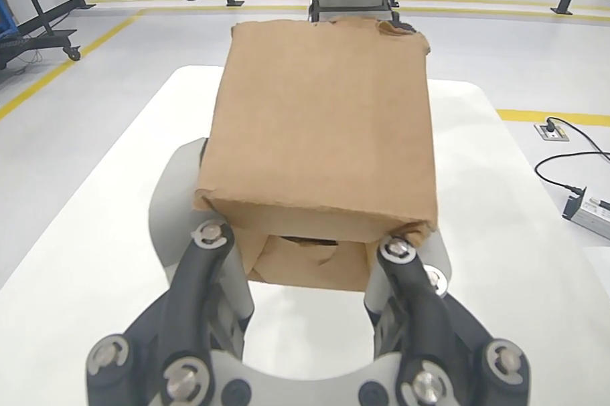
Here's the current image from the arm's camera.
**Please report the distance between the lens and the carton. Use a full sentence.**
The distance from the camera to the carton is 95mm.

**Give an estimate of the overall length of the carton. Use a full sentence.**
The actual length of the carton is close to 105mm.

**Is the carton more than 50mm wide, edge to edge? (Y/N)**
Y

